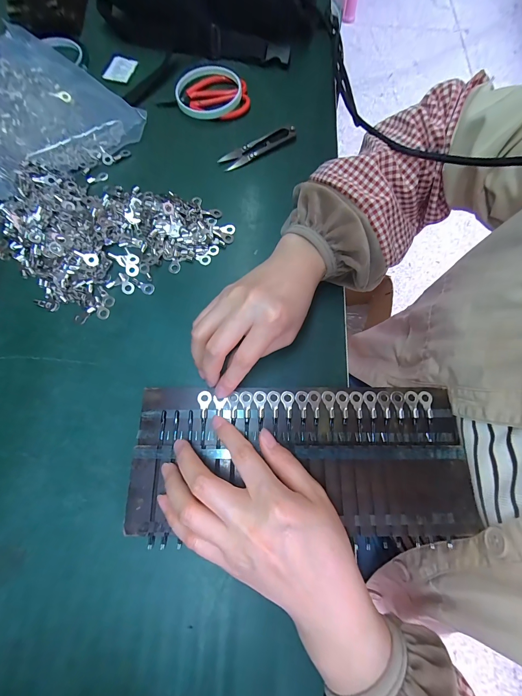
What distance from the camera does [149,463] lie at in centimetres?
23.7

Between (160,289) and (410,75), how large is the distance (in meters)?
2.050

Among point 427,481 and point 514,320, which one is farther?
point 427,481

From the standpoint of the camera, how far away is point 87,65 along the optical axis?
0.398 meters

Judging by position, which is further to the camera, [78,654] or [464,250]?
[464,250]

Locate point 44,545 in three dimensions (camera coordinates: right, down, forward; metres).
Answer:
(-0.167, 0.152, 0.228)

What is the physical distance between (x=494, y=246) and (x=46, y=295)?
1.320ft

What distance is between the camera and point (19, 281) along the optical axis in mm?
297

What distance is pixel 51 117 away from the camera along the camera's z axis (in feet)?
1.150

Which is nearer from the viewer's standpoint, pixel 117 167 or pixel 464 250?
pixel 117 167

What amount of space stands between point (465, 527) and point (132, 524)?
0.253 m

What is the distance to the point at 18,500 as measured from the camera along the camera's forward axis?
23.9 centimetres

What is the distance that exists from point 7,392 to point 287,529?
26.6 centimetres

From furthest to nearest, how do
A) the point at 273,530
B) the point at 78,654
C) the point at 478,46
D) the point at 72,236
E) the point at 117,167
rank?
1. the point at 478,46
2. the point at 117,167
3. the point at 72,236
4. the point at 78,654
5. the point at 273,530

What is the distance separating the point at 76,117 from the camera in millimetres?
355

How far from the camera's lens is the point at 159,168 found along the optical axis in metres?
0.352

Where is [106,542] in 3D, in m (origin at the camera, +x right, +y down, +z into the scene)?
(-0.119, 0.150, 0.227)

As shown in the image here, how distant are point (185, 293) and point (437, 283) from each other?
0.267 metres

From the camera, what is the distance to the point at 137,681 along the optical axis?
20.3 centimetres

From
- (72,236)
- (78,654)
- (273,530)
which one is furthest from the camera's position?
(72,236)

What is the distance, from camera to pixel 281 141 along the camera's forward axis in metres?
0.355

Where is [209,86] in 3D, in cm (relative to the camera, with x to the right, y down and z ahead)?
(-6.6, -33.1, 37.3)

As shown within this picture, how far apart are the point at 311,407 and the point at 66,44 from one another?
1.821ft
